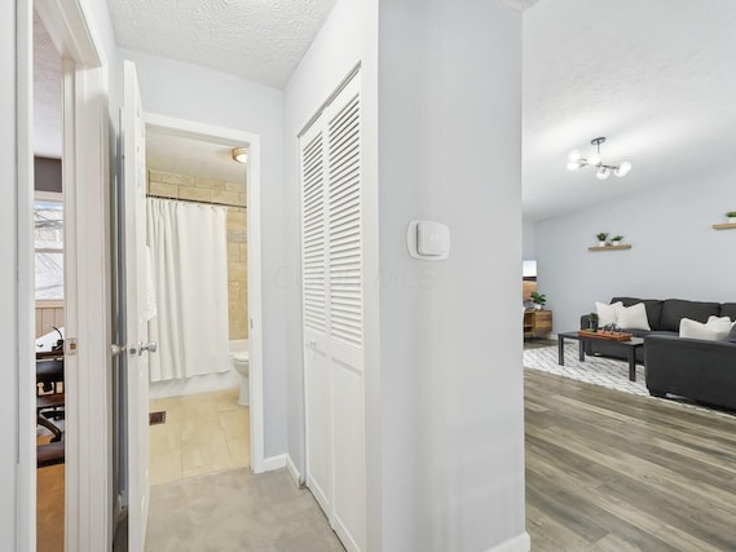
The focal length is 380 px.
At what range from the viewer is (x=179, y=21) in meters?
1.75

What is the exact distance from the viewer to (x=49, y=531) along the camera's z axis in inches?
66.8

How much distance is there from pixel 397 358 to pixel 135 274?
106cm

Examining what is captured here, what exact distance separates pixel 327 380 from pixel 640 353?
4.93 meters

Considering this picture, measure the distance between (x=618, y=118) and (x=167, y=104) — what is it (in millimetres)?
3955

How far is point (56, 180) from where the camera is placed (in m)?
3.64

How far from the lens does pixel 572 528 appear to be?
5.93 feet

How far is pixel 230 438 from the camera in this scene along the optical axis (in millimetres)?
2742

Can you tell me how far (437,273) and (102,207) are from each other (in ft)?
4.41

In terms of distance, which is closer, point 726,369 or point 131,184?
point 131,184

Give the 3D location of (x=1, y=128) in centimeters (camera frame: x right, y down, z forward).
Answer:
(-67, -27, 66)

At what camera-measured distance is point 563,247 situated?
738 cm

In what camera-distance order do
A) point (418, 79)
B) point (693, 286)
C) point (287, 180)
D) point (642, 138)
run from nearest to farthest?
point (418, 79) → point (287, 180) → point (642, 138) → point (693, 286)

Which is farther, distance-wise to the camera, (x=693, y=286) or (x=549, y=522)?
(x=693, y=286)

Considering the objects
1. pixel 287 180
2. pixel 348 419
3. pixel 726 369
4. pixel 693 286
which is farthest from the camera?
pixel 693 286

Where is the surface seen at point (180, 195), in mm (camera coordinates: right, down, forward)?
(-1971, -839, 3870)

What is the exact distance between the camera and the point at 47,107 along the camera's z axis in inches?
102

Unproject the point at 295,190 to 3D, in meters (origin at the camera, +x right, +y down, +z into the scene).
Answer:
(-0.43, -0.50, 2.18)

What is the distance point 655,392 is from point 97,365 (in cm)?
444

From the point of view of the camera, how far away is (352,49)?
1.48 meters

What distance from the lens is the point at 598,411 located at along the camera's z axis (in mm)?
3293

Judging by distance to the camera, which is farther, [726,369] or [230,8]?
[726,369]

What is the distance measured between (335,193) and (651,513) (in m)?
2.20
